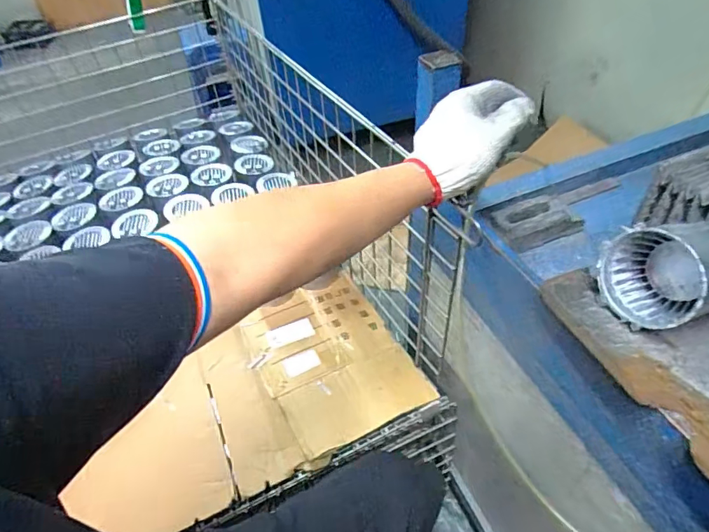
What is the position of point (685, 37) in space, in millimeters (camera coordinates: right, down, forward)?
(1091, -751, 1561)

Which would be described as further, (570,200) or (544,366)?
(570,200)

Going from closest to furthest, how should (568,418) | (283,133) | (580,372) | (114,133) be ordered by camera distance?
(580,372)
(568,418)
(283,133)
(114,133)

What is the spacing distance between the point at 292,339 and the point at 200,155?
49.8 centimetres

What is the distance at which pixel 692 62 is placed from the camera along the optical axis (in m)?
1.573

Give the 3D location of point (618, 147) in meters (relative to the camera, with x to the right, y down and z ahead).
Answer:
(0.458, -0.206, 0.821)

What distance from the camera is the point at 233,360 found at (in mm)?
811

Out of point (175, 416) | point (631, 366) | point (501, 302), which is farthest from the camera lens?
point (175, 416)

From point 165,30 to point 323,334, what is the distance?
819mm

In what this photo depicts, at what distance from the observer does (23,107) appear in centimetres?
110.0

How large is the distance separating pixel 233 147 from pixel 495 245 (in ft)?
2.468

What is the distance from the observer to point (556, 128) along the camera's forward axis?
6.096 ft

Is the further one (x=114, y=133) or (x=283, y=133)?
(x=114, y=133)

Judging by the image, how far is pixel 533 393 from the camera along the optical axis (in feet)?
2.009

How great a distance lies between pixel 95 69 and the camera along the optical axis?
110.6 centimetres

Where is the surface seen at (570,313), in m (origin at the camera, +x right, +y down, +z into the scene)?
(0.211, 0.046, 0.462)

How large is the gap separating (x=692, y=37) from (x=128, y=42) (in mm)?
1703

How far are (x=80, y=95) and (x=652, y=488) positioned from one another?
1.320 m

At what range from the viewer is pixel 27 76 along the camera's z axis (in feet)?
3.502

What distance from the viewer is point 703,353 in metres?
0.437

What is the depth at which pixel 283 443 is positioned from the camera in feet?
2.306

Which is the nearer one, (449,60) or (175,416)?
(449,60)

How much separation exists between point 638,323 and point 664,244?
0.082 metres
